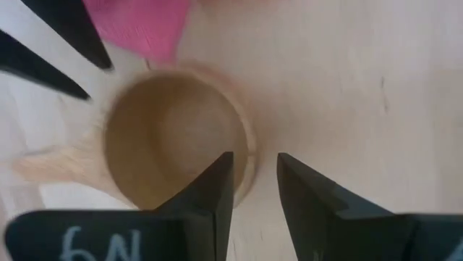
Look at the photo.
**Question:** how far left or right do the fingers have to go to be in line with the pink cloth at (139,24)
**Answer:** 0.083 m left.

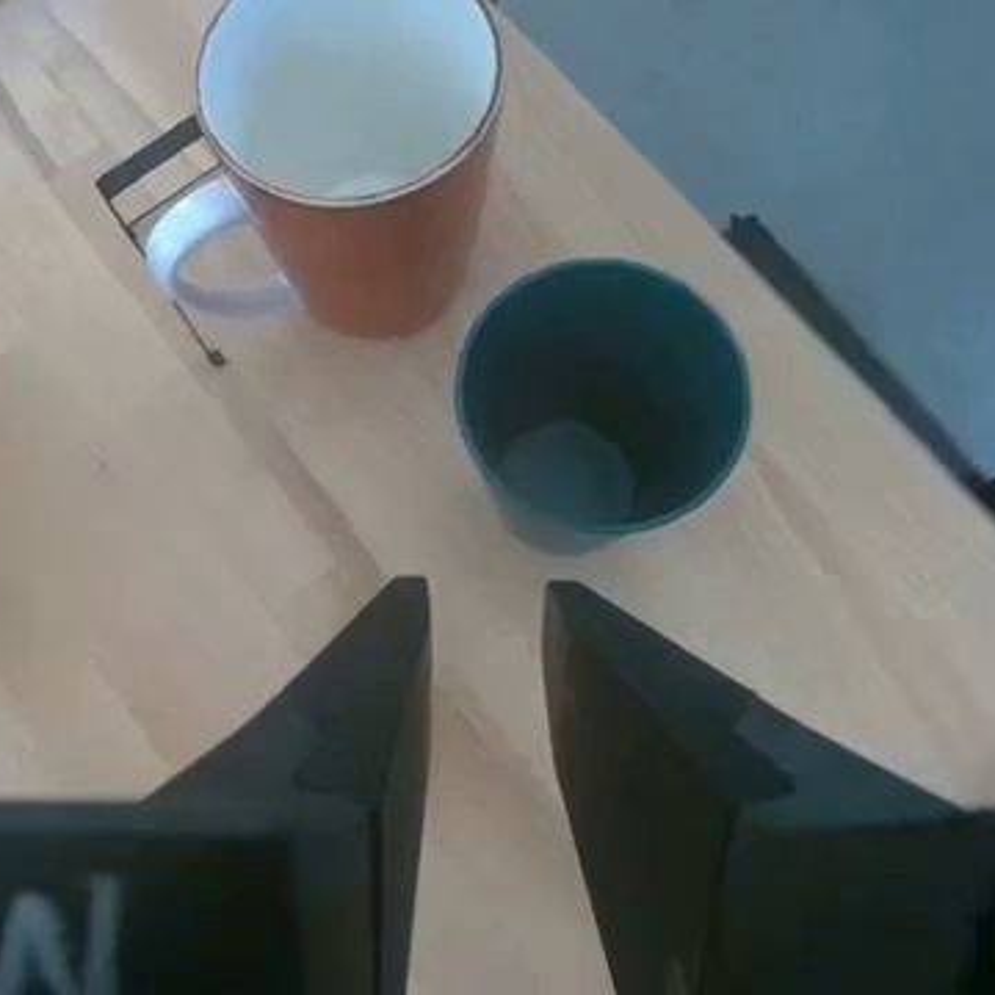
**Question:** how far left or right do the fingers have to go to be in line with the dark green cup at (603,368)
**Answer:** 0.061 m right.

